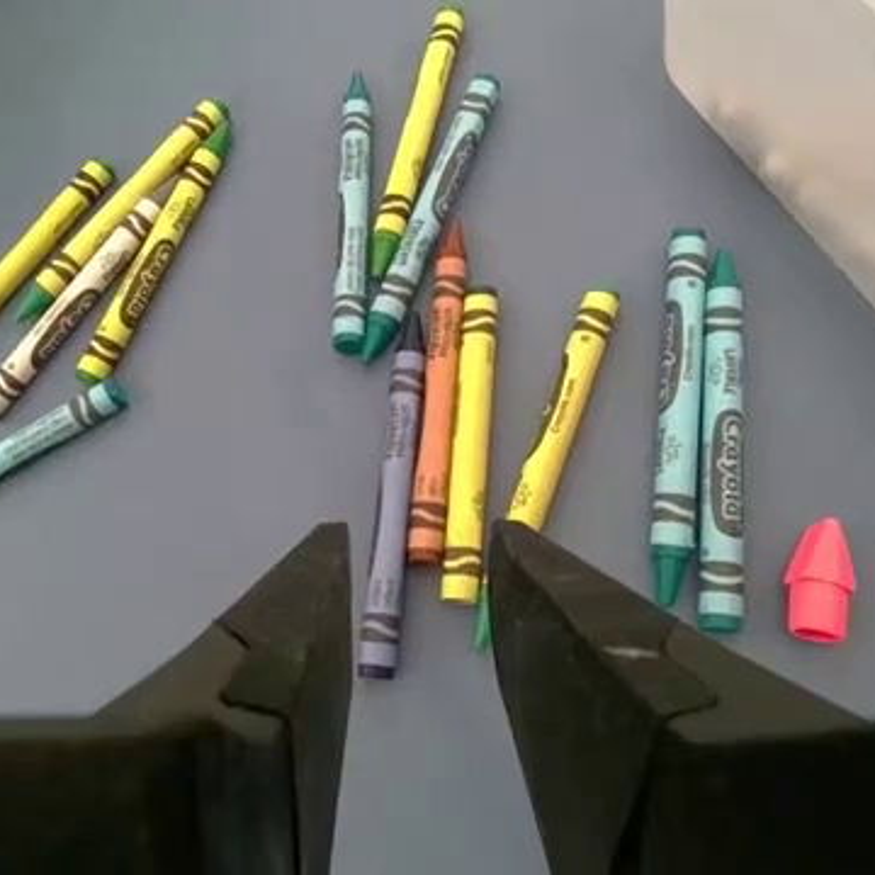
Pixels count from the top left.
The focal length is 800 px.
To grasp the yellow crayon at <480, 314>, the jaws have to slide right.
From the fingertips, the distance to the orange crayon at <431, 482> comes to 3 inches.
For the fingertips to be even with the yellow crayon at <480, 314>, the arm must advance 4 inches.
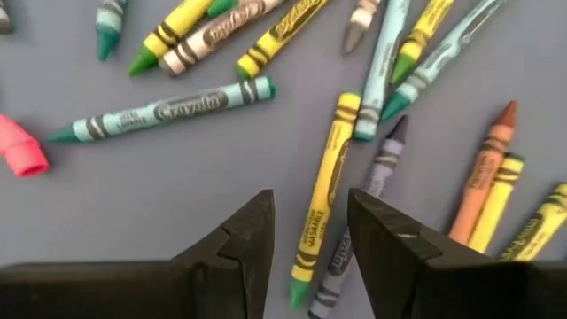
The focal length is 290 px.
To grasp the orange crayon at <497, 141>, the jaws have to slide right.
From the fingertips, the distance to the yellow-green crayon at <349, 100> comes to 2 inches.
